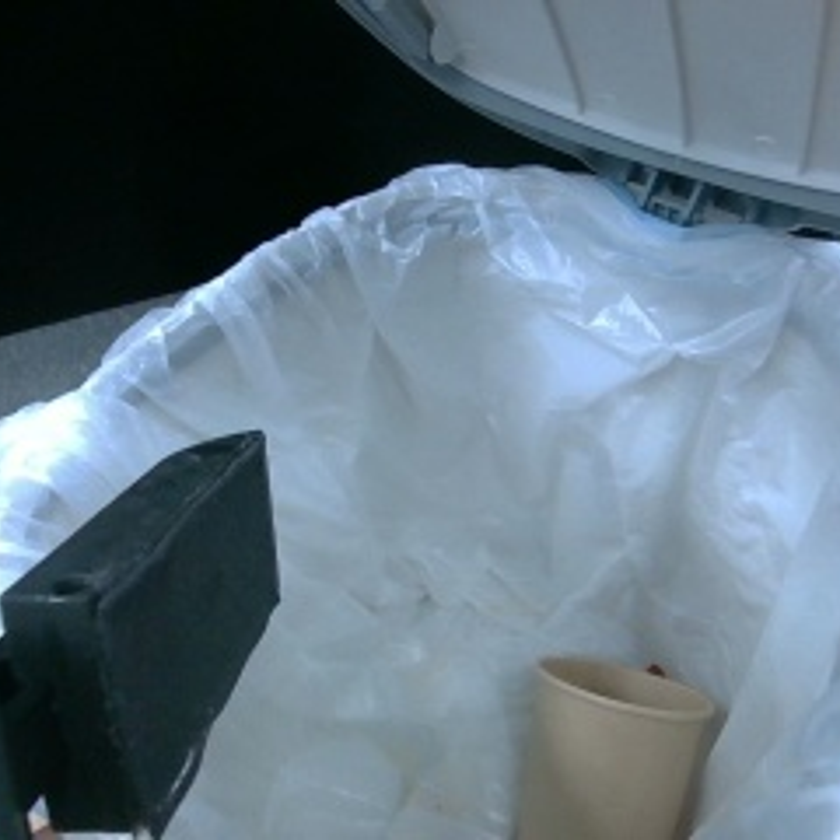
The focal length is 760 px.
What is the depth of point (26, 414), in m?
0.172
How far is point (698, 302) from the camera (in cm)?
22.6
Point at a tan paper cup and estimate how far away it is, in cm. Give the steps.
Position in the image: (624, 719)
Edge pixels: (531, 745), (690, 769)
Apparent size = √((690 − 531)² + (769 − 745)²) = 161 px
True size ≈ 6.0 cm
Distance from the camera = focal length × true size ÷ apparent size = 760 × 6.0 ÷ 161 = 28.3 cm
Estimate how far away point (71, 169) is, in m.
1.050
